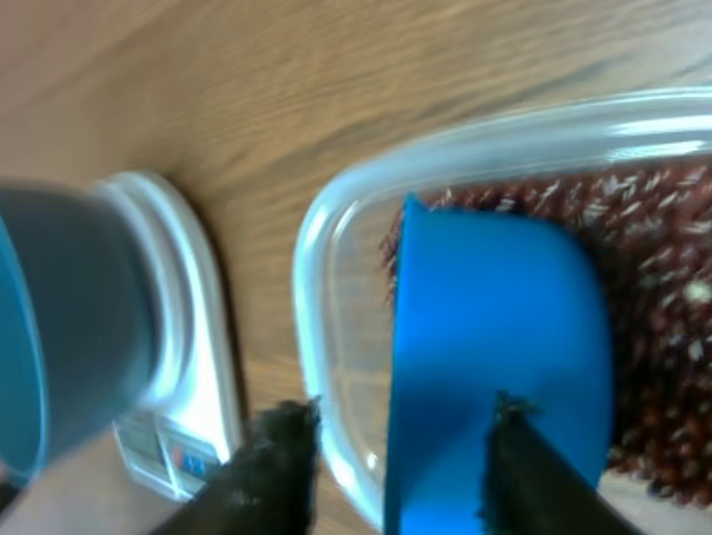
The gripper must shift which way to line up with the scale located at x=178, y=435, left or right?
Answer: Left
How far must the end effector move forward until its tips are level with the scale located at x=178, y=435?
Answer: 18.7 centimeters
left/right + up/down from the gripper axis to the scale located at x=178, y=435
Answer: Left by 15.0 centimeters, down by 19.1 centimeters
